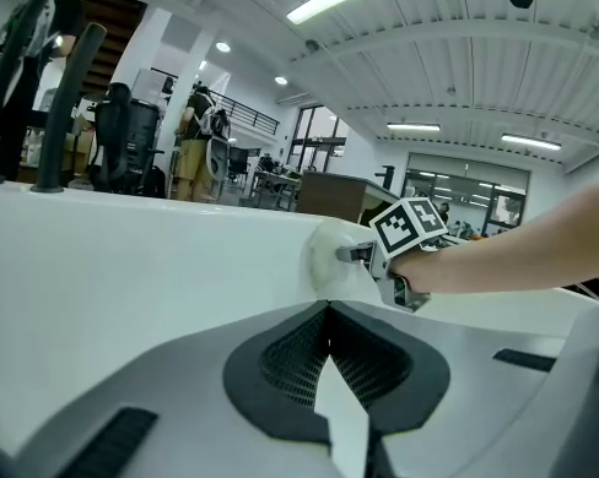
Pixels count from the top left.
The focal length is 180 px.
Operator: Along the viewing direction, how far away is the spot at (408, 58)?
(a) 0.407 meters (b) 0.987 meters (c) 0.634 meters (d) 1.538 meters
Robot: (d)
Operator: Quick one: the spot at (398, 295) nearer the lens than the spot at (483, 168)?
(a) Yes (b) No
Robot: (a)
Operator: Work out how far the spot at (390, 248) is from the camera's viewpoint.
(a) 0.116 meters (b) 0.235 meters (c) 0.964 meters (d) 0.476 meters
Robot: (b)
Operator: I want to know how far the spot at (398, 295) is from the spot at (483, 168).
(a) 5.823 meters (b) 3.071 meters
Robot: (a)
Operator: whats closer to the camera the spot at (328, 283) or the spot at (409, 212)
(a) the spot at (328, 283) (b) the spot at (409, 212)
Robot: (b)
